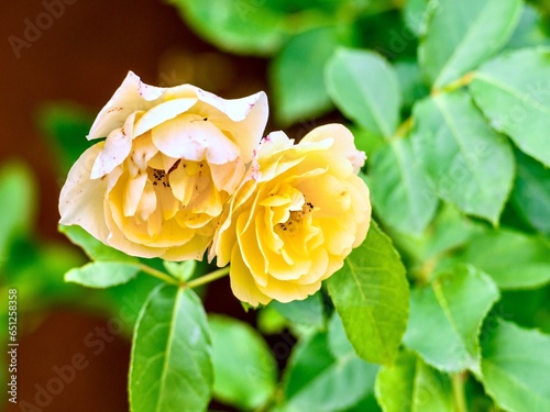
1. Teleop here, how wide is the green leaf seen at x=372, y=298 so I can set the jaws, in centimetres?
3.3
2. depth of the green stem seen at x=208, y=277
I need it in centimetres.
49.7
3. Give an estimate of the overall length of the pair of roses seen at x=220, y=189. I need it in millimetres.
119
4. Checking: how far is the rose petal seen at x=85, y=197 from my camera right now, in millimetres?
438
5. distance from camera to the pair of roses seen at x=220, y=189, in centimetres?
42.6
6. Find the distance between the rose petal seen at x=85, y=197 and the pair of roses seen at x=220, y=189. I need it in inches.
2.3
